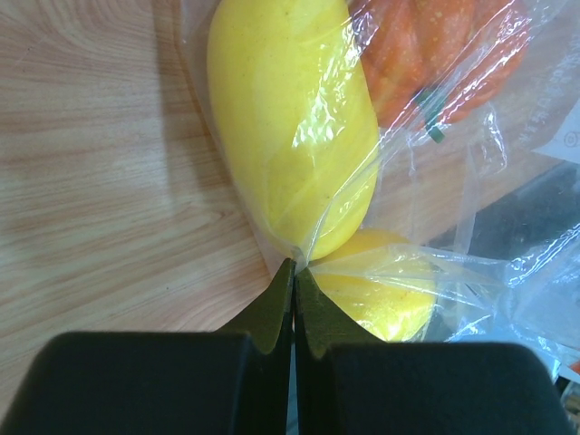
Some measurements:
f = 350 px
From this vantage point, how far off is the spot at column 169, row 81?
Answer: 136 millimetres
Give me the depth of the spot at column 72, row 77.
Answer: 116 millimetres
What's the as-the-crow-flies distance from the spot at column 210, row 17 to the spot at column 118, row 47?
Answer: 37 millimetres
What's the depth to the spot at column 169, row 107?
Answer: 138 millimetres
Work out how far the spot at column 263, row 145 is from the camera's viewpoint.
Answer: 131 millimetres
